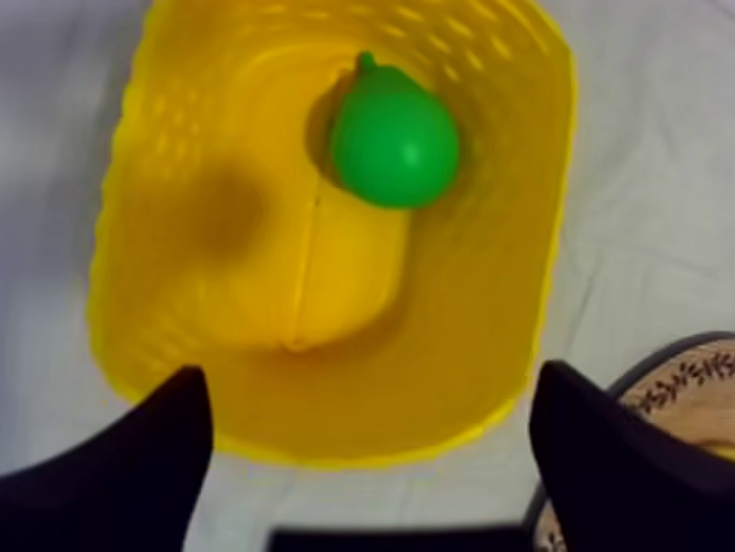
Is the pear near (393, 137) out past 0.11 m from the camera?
yep
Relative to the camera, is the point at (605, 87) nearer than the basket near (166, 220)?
nope
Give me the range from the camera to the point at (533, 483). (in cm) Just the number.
36.8
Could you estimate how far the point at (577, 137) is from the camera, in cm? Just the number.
35.0
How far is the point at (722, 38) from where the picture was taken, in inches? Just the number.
14.2
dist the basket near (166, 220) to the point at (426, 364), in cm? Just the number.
15.1
